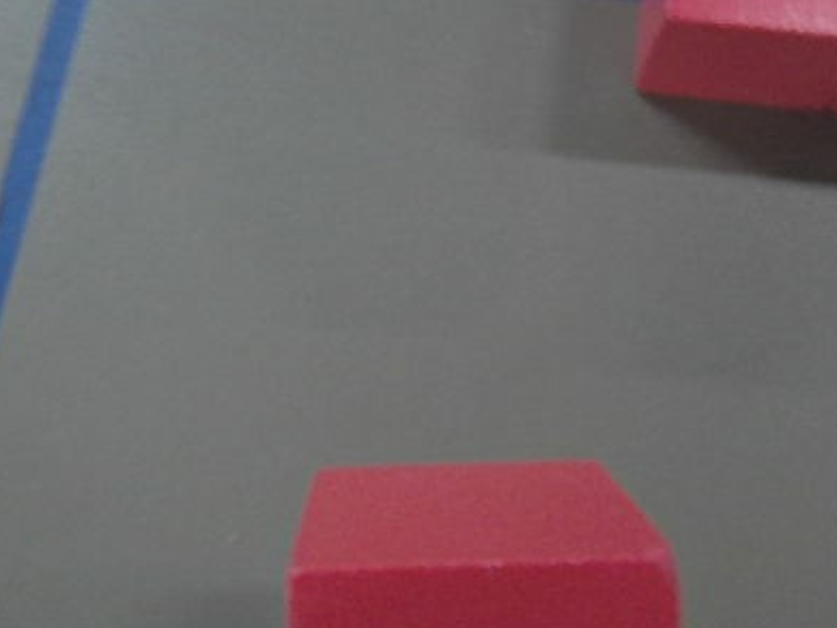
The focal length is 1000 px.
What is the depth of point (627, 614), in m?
0.127
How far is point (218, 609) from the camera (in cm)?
25.2
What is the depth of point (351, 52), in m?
0.278
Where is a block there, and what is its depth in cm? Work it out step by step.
Pixel: (483, 609)
Endpoints: (291, 608), (676, 608)
Apparent size = 676 - 291 = 385 px
Actual size ≈ 4.9 cm
Depth = focal length × actual size / apparent size = 1000 × 4.9 / 385 = 12.7 cm
